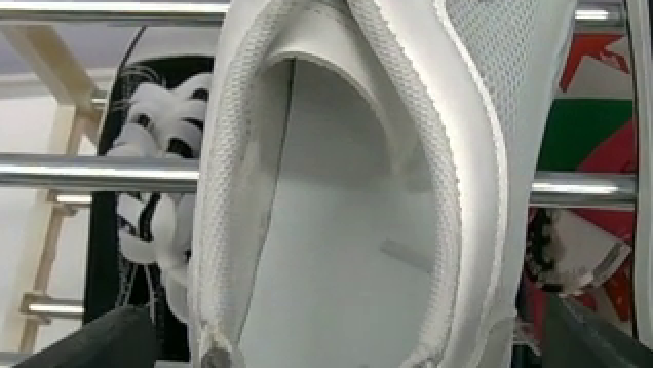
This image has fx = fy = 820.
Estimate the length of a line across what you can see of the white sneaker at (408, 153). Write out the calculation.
Physical size ≈ 6.7 cm
Edges: (208, 117), (532, 176)
Apparent size = sqrt((532 - 208)^2 + (176 - 117)^2) = 329 px
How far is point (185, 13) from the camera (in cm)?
24.9
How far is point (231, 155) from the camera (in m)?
0.145
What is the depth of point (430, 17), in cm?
15.7
